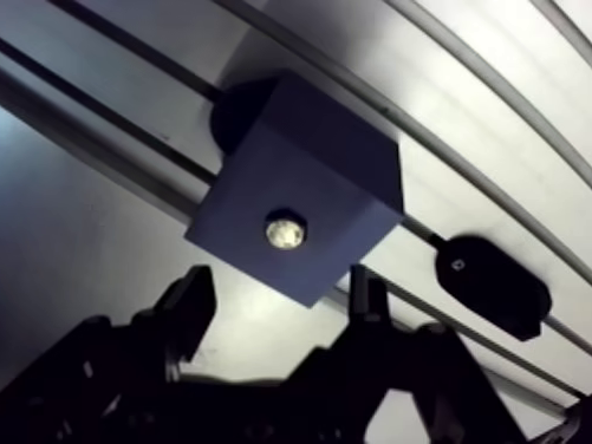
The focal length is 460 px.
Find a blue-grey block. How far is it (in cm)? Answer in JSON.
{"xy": [311, 161], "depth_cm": 17.9}
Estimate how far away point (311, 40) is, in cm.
21.3
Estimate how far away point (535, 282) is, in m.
0.301
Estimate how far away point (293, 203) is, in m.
0.192
